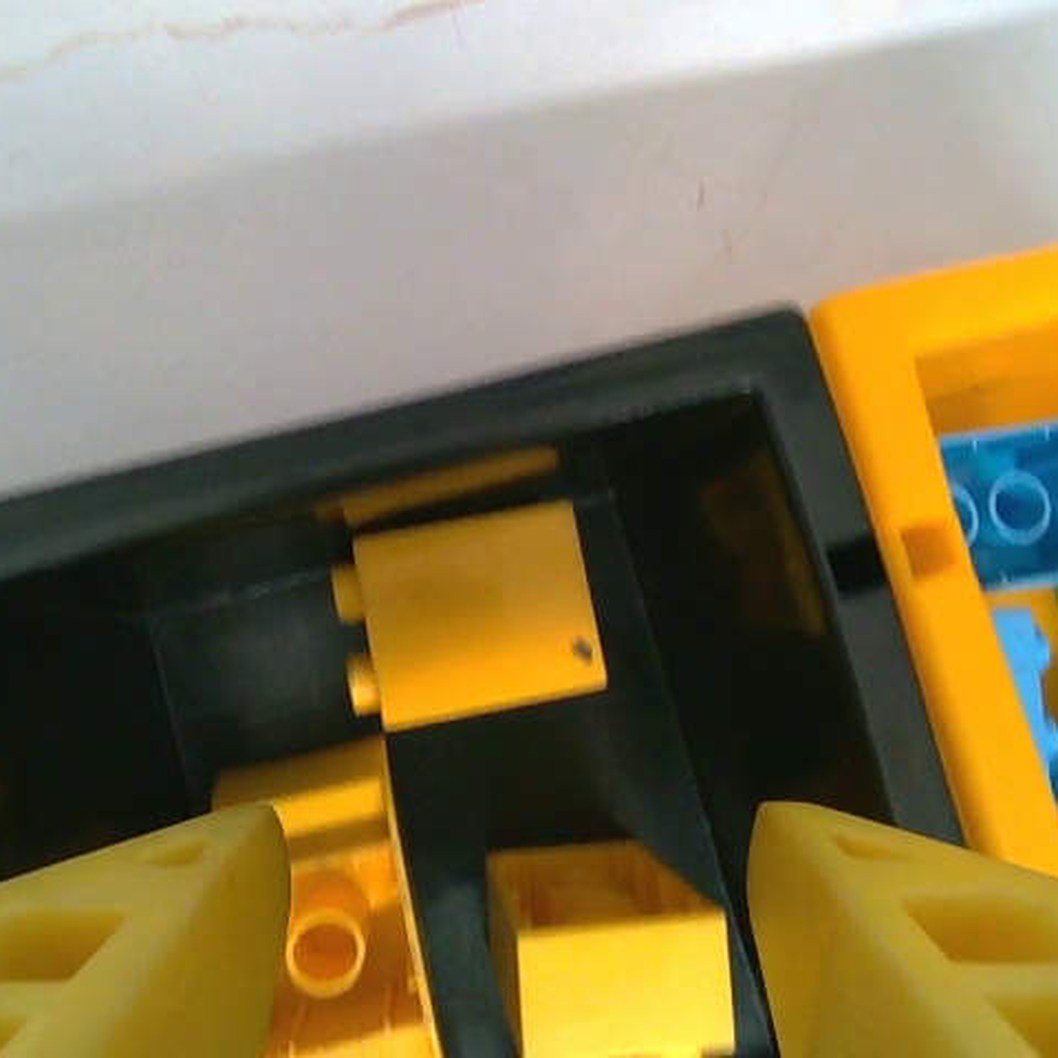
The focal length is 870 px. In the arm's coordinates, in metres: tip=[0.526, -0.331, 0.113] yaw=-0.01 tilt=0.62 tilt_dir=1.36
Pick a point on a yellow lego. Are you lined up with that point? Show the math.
Yellow lego: at (607, 948)
Going straight down, the gripper lands at: (463, 768)
Error right in the image ≈ 0.018 m
Error up in the image ≈ -0.021 m
Image right, in the arm's axes = (cos(yaw), sin(yaw)) = (cos(-0.01), sin(-0.01)) = (1.000, -0.010)
Image up, in the arm's axes = (-sin(yaw), cos(yaw)) = (0.010, 1.000)
Move = error right · image right + error up · image up = 0.018 · (1.000, -0.010) + (-0.021) · (0.010, 1.000) = (0.018, -0.021) m
Goal = tip + move = (0.526, -0.331) + (0.018, -0.021) = (0.544, -0.352) m
Distance to move = √(0.018² + (-0.021)²) = 0.028 m
Lined up (within 0.02 m)? 0.028 ≥ 0.02, so no
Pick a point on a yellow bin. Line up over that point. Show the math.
Yellow bin: at (926, 358)
Going straight down, the gripper lands at: (463, 768)
Error right in the image ≈ 0.058 m
Error up in the image ≈ 0.060 m
Image right, in the arm's axes = (cos(yaw), sin(yaw)) = (cos(-0.01), sin(-0.01)) = (1.000, -0.010)
Image up, in the arm's axes = (-sin(yaw), cos(yaw)) = (0.010, 1.000)
Move = error right · image right + error up · image up = 0.058 · (1.000, -0.010) + 0.060 · (0.010, 1.000) = (0.059, 0.059) m
Goal = tip + move = (0.526, -0.331) + (0.059, 0.059) = (0.585, -0.272) m
Distance to move = √(0.059² + 0.059²) = 0.083 m
Already lined up (within 0.02 m)? 0.083 ≥ 0.02, so no
